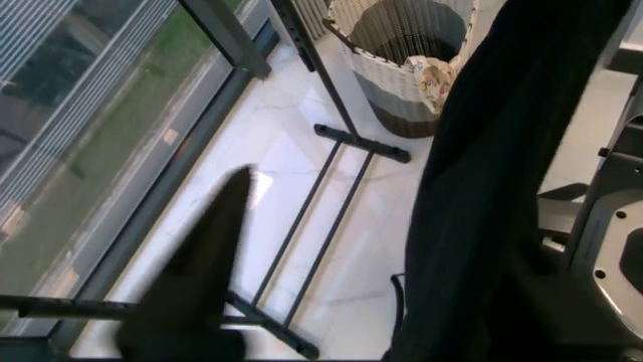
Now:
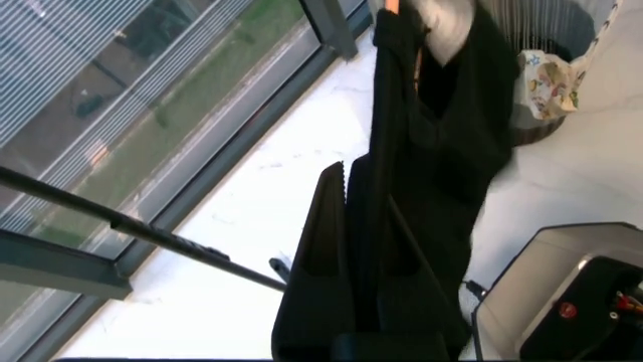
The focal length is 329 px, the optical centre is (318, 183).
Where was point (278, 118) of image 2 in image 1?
[206, 145]
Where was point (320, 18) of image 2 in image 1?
[227, 44]
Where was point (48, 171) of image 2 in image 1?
out of view
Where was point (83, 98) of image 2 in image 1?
out of view
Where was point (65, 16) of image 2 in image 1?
out of view
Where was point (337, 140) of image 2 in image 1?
[268, 157]
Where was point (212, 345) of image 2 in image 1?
out of view
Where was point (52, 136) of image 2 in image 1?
out of view
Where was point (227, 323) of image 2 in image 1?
out of view
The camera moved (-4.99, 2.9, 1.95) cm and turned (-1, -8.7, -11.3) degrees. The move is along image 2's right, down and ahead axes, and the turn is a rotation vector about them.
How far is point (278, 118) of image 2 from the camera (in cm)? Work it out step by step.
Match in image 1: (206, 145)
Lens distortion: small
With the camera's turn undone = (206, 145) rotated by (1, 8.7, 11.3) degrees = (269, 125)
Shift in x = 269 - 278 = -9 px, too small to triangulate
Depth by eye: about 154.5 cm
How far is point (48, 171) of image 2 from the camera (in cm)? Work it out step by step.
Match in image 1: out of view, so can't triangulate
Depth by eye: about 112.5 cm
